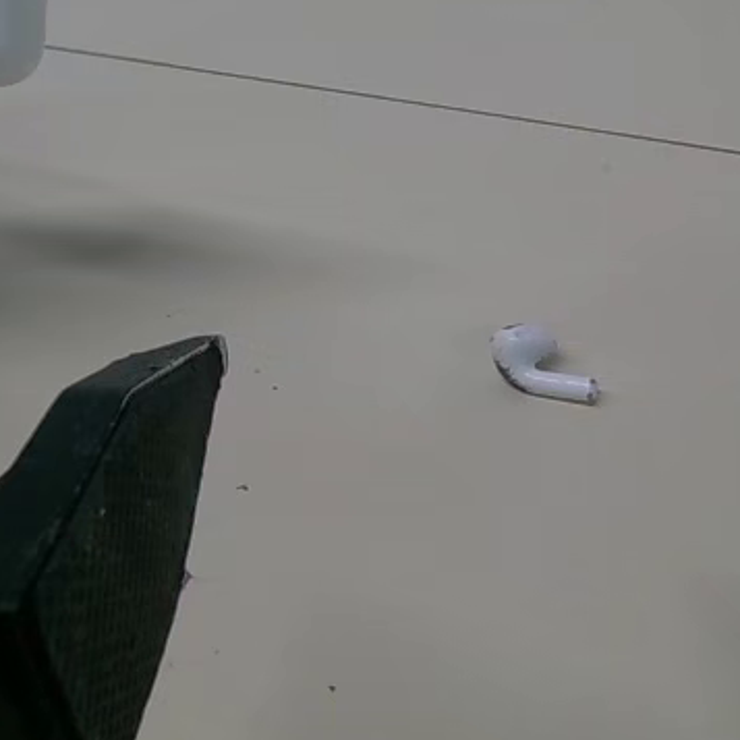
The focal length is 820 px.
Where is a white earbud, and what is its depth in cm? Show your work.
Pixel: (521, 347)
Edge pixels: (502, 329), (570, 401)
Span in the image = sqrt((570 - 502)^2 + (401 - 329)^2) = 99 px
Real span: about 2.5 cm
Depth = focal length * real span / span in the image = 820 * 2.5 / 99 = 20.7 cm
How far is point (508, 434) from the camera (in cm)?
19.5
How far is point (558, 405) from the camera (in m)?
0.201
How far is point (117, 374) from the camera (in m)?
0.082
